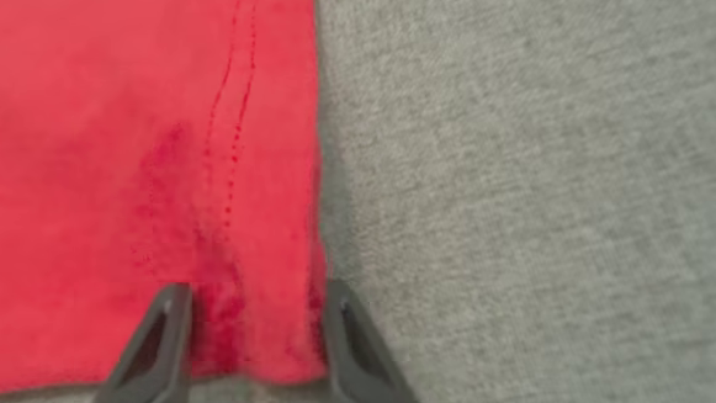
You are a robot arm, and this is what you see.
The spot at pixel column 309, row 190 lies at roughly 9.7cm from the camera.
Relative to the camera, the spot at pixel column 499, row 85 sits at a depth of 10.7cm.
From the viewpoint of this photo, the spot at pixel column 361, row 372 is 7.5cm away.
Along the camera's viewing axis, the spot at pixel column 53, row 314 is 10.0cm out.
The distance from the camera to the spot at pixel column 252, row 148 is 10.1cm.
The spot at pixel column 96, row 329 is at a depth of 9.6cm.
